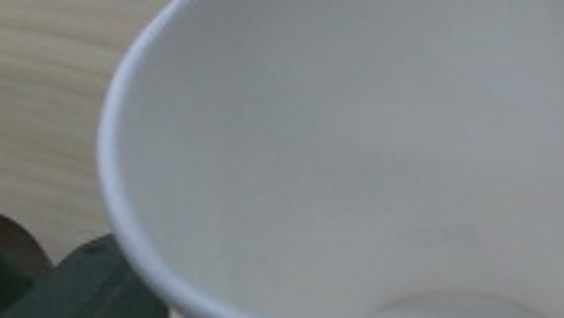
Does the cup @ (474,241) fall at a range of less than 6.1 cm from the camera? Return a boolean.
false
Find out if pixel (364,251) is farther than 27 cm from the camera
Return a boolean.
false
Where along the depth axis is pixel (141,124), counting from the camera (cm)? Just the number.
7.8
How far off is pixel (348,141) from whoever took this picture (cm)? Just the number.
11.1
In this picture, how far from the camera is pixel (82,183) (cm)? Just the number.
19.6
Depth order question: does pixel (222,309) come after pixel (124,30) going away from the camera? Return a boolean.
false
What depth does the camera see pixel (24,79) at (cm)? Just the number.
24.2
